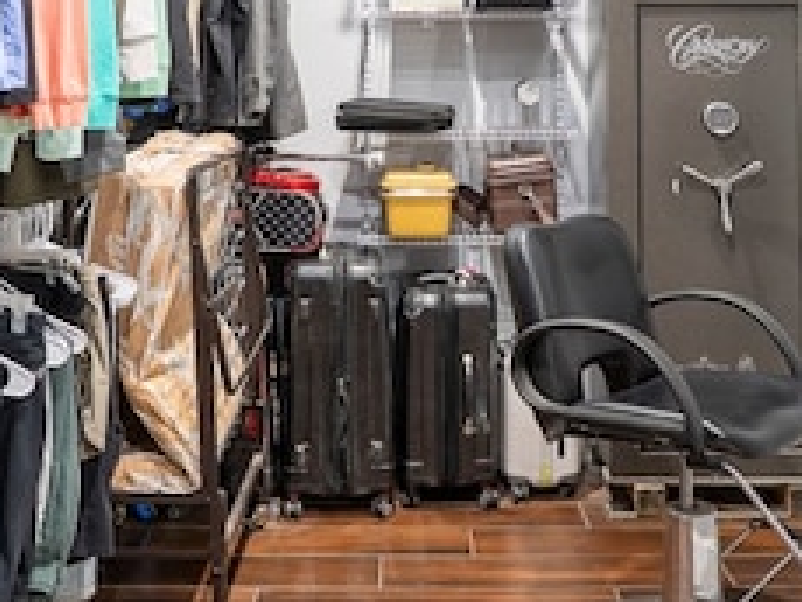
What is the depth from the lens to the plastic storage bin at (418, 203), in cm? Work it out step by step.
Opposite edges: (379, 196), (456, 196)
True size across the line of sight ~ 24.2 cm
Apparent size = 456 - 379 = 77 px
Focal length ~ 1360 px
Depth = focal length * true size / apparent size = 1360 * 24.2 / 77 = 427.4 cm
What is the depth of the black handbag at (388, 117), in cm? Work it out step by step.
Opposite edges: (334, 114), (455, 118)
True size across the line of sight ~ 38.1 cm
Apparent size = sqrt((455 - 334)**2 + (118 - 114)**2) = 121 px
Depth = focal length * true size / apparent size = 1360 * 38.1 / 121 = 428.2 cm
